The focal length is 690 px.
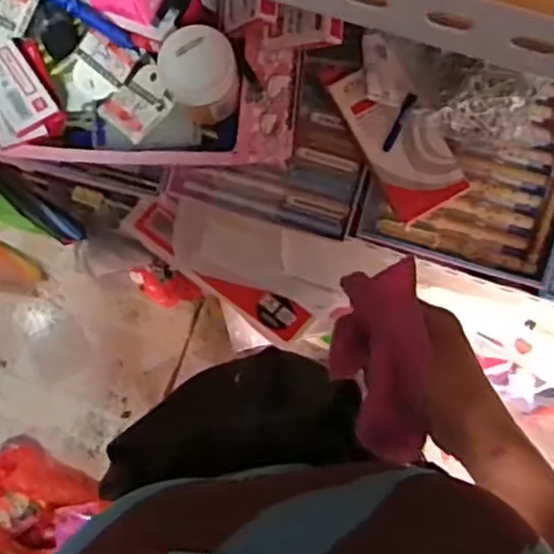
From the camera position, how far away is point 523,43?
19.9 centimetres

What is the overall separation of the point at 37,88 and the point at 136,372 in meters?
1.005

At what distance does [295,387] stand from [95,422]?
3.275 ft

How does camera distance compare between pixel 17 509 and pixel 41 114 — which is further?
pixel 17 509

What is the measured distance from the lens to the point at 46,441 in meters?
1.449

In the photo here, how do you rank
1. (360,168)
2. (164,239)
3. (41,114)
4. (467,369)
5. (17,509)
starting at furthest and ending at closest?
1. (17,509)
2. (164,239)
3. (360,168)
4. (41,114)
5. (467,369)

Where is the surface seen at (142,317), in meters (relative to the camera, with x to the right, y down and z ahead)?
(-0.286, 0.086, 1.461)

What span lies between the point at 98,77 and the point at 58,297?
100.3 cm

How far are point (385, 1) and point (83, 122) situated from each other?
1.382ft

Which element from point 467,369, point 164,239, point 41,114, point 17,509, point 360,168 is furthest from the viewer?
point 17,509

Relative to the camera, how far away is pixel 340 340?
47.6 cm

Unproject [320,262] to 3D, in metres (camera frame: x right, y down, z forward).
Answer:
(0.049, -0.017, 0.780)

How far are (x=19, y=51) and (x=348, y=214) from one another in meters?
0.299

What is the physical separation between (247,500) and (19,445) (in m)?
1.317

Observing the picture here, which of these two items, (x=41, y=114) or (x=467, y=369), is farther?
(x=41, y=114)

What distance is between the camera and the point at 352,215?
1.955ft

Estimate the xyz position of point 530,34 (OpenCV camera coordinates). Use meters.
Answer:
(0.072, -0.069, 0.195)

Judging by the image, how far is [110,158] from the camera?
555mm

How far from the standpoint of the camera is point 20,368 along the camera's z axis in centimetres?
145.2

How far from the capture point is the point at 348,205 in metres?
0.593

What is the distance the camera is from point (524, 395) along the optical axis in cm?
131.6

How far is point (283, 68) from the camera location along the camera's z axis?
53.4cm
